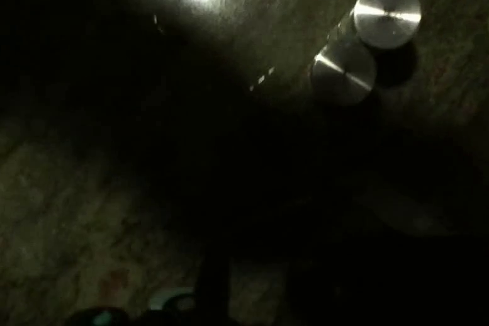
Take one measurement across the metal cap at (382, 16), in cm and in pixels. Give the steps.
True size ~ 4.3 cm
Edges: (354, 16), (421, 16)
Size in pixels = 421 - 354 = 67 px
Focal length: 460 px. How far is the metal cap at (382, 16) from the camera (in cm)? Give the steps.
Depth = focal length * true size / size in pixels = 460 * 4.3 / 67 = 29.5 cm
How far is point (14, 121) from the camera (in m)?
0.41
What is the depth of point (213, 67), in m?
0.40
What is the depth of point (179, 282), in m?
0.45
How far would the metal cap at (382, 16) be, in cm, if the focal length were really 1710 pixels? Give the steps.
Depth = focal length * true size / size in pixels = 1710 * 4.3 / 67 = 109.7 cm
